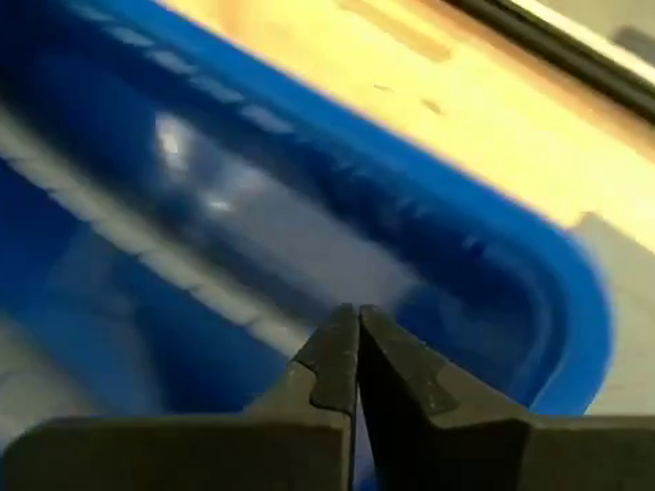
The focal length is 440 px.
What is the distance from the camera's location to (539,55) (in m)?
0.392

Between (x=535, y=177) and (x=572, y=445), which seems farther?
(x=535, y=177)

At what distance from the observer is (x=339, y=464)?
36mm

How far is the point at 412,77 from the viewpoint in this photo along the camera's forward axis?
404 millimetres

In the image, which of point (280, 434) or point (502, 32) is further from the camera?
point (502, 32)

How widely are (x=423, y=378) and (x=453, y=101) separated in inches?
14.66

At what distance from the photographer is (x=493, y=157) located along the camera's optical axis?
382mm

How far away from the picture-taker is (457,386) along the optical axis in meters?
0.065

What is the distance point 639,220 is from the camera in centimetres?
35.5

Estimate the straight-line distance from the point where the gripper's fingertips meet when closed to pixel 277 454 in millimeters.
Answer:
76

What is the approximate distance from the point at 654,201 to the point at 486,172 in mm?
131

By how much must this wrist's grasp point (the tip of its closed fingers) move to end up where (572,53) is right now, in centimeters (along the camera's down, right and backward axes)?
(-18.4, 20.3, -27.1)

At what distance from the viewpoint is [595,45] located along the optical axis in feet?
1.239

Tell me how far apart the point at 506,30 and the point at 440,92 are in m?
0.081

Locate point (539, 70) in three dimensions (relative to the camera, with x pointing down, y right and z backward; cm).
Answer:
(-15.4, 18.6, -38.8)

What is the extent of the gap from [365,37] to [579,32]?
18.6cm

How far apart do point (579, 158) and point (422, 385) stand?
0.375 meters

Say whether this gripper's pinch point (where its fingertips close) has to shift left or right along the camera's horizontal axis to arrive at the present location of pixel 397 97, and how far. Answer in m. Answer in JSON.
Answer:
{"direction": "right", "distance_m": 0.056}

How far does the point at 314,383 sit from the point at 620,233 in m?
0.376

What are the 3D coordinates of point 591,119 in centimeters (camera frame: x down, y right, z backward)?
(-10.7, 22.3, -37.5)

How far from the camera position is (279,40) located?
42.6 centimetres

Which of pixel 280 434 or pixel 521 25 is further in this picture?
pixel 521 25

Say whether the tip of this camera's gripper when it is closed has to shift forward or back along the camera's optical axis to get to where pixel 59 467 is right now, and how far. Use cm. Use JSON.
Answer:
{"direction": "back", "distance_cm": 7.5}

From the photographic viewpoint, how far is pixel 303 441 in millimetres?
34

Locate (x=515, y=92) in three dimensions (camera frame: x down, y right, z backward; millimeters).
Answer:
(-135, 164, -388)
